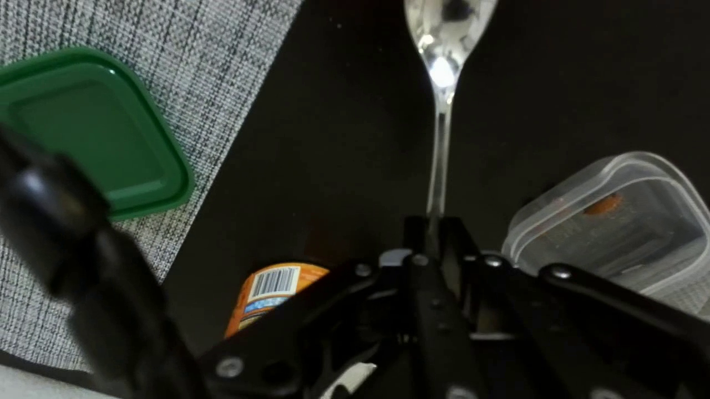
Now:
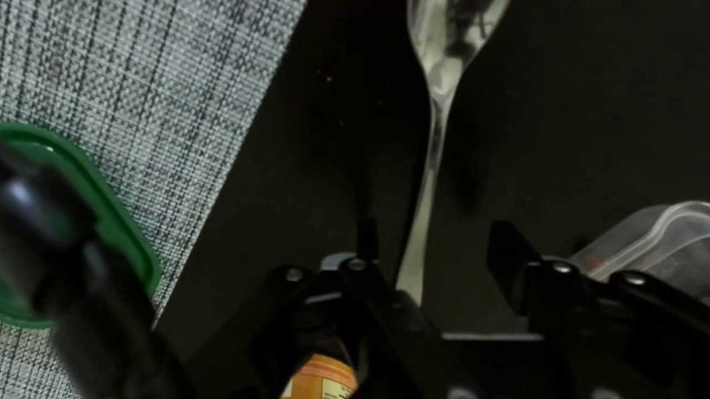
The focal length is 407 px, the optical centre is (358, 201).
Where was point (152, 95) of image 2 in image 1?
[194, 31]
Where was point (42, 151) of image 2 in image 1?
[106, 73]
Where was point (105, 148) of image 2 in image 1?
[155, 74]
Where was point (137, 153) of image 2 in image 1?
[180, 80]
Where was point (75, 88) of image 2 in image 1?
[134, 22]
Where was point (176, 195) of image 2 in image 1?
[210, 118]
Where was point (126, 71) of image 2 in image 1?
[175, 9]
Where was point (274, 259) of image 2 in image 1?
[287, 180]
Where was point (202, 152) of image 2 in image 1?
[232, 83]
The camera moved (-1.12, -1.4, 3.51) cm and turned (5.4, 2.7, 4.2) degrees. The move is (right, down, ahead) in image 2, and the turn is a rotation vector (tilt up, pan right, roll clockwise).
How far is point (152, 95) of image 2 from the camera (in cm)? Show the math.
Match in image 1: (194, 31)
Lens distortion: small
With the camera's turn undone = (194, 31) rotated by (-5.4, -2.7, -4.2) degrees = (167, 84)
Disparity in x = 167 - 152 = 15 px
Pixels from centre = 167 - 358 = -191 px
Depth = (focal length * move right - pixels from centre * move ahead) / disparity = (407 * (-1.12) - (-191) * 3.51) / 15 = (-455.84 - (-670.41)) / 15 = 214.57 / 15 = 14.3 cm
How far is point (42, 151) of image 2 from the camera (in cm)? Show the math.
Match in image 1: (106, 73)
Lens distortion: small
With the camera's turn undone = (106, 73) rotated by (-5.4, -2.7, -4.2) degrees = (77, 130)
Disparity in x = 77 - 42 = 35 px
Pixels from centre = 77 - 358 = -281 px
Depth = (focal length * move right - pixels from centre * move ahead) / disparity = (407 * (-1.12) - (-281) * 3.51) / 35 = (-455.84 - (-986.31)) / 35 = 530.47 / 35 = 15.2 cm
